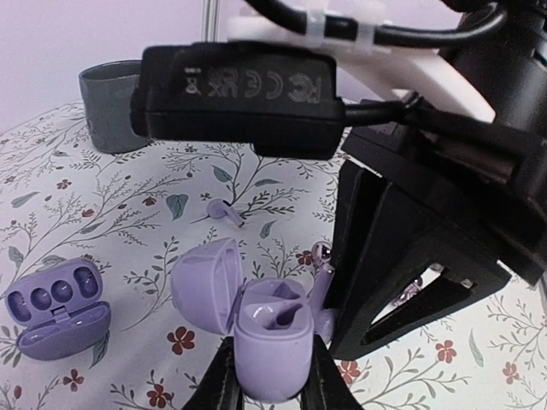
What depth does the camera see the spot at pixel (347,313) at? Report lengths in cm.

10 centimetres.

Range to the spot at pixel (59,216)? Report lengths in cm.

20 centimetres.

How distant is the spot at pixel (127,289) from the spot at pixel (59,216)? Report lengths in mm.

105 millimetres.

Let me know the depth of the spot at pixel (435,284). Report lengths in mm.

102 millimetres.

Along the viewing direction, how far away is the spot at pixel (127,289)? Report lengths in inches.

7 inches.

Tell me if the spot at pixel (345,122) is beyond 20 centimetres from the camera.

No.

